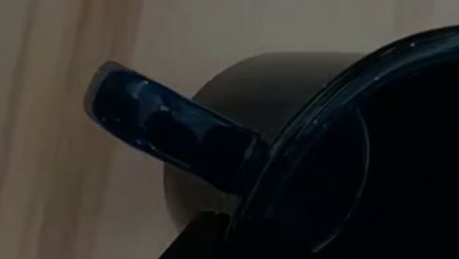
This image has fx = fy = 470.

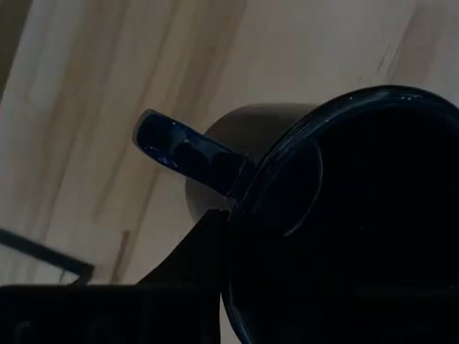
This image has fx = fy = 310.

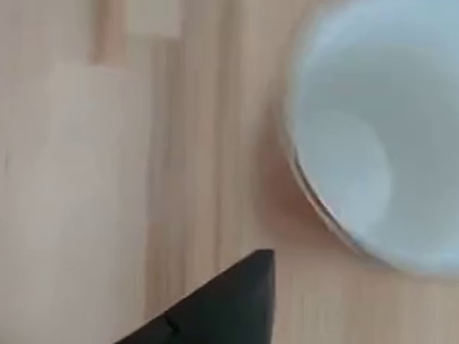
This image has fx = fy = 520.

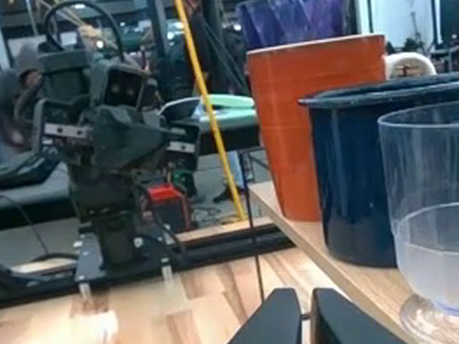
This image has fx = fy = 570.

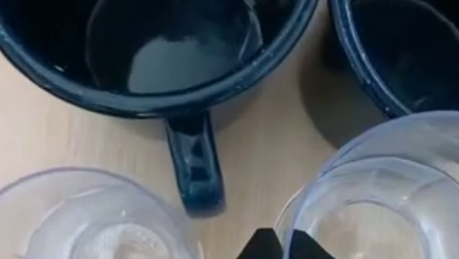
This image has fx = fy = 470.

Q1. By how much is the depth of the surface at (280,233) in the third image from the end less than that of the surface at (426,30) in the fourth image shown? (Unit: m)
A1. 4.100m

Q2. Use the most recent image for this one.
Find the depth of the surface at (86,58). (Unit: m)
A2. about 0.220m

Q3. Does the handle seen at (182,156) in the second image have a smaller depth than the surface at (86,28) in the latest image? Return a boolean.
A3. true

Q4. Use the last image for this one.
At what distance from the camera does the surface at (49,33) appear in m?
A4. about 0.175m

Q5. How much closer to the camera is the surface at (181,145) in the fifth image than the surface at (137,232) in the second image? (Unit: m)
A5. 0.076m

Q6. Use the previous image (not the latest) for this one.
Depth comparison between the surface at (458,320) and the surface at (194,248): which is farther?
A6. the surface at (194,248)

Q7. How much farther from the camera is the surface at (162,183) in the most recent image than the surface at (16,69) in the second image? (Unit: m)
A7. 0.133m

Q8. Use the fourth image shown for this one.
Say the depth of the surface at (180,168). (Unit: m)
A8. about 0.664m

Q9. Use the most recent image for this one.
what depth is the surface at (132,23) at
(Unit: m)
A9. about 0.225m

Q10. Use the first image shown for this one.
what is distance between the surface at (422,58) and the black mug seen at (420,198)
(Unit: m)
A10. about 0.058m

